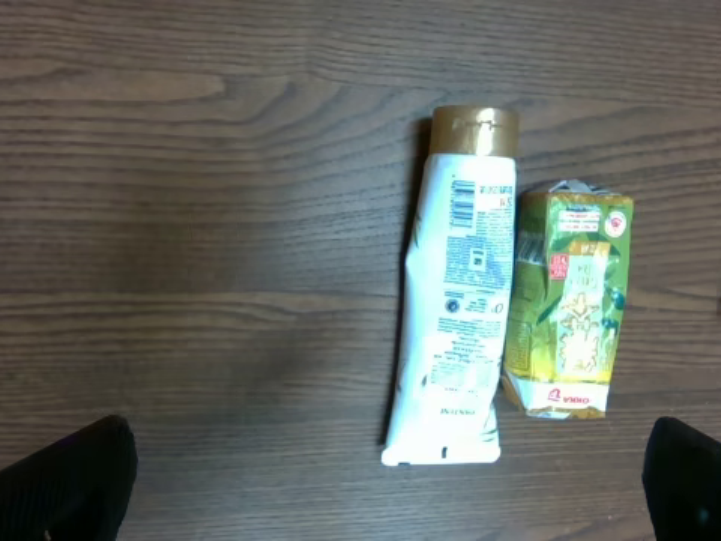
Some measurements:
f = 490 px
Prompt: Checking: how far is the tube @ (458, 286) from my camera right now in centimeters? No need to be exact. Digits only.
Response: 27

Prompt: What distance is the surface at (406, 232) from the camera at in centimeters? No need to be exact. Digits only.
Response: 29

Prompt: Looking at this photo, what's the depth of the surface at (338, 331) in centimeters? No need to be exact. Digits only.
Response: 29

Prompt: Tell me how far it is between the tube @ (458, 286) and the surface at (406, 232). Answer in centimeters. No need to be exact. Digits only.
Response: 5

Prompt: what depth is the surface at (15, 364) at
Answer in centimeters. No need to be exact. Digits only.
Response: 27

